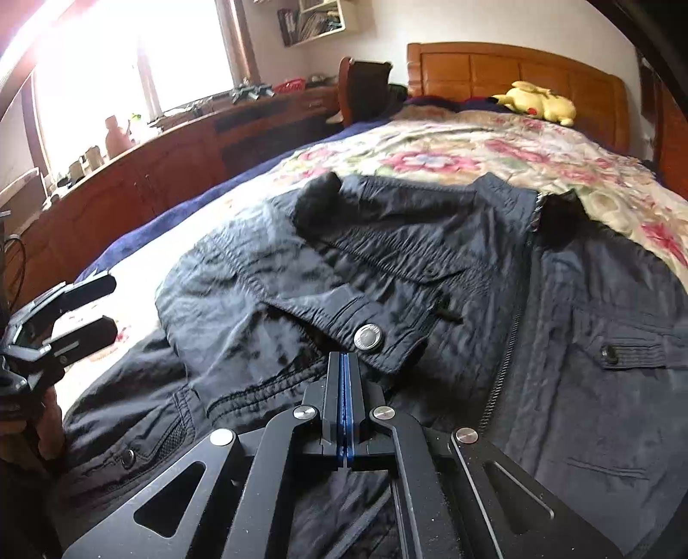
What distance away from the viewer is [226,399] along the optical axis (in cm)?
13.8

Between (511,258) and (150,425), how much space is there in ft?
1.039

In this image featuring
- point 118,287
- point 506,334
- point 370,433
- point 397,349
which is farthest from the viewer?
point 118,287

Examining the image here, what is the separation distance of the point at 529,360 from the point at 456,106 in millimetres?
1415

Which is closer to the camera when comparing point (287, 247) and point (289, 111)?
point (287, 247)

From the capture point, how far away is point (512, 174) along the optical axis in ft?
1.247

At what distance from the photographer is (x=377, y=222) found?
0.273 meters

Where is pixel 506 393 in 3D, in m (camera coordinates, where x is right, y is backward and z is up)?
(0.095, -0.122, -0.058)

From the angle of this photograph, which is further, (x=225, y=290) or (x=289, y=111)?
(x=289, y=111)

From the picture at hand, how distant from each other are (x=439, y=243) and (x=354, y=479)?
207 mm

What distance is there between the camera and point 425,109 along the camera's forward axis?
1043mm

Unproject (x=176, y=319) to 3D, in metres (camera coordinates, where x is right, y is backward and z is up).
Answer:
(-0.138, -0.191, -0.022)

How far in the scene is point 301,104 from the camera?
3.986 ft

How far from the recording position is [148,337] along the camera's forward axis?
19.4 centimetres

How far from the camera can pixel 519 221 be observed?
0.232 meters

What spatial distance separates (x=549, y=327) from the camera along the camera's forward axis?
0.477 ft

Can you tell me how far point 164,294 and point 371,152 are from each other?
544 millimetres

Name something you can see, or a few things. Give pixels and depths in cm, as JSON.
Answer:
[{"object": "zip", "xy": [510, 345], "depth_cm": 14.5}, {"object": "metal snap", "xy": [368, 336], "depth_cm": 13.5}]
